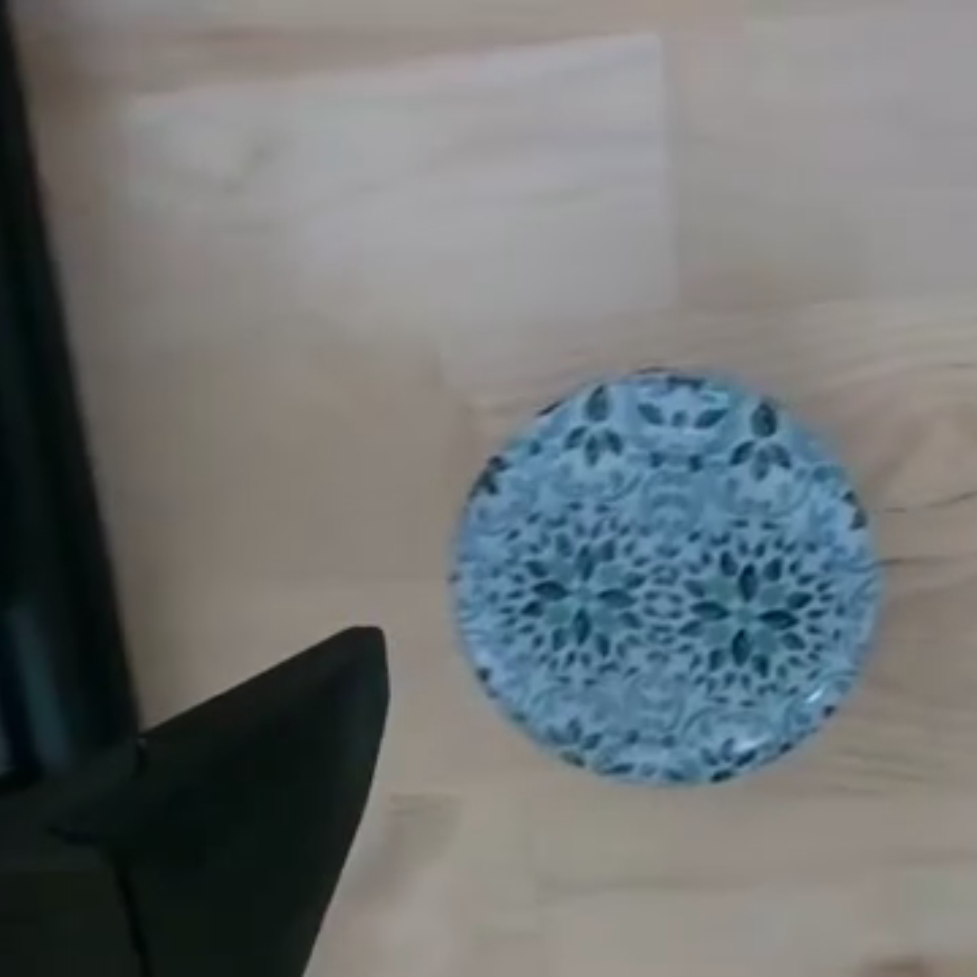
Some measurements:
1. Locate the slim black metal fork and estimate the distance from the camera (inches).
The camera can't see the slim black metal fork from here.
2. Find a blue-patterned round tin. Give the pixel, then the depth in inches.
(660, 576), 5.0 inches
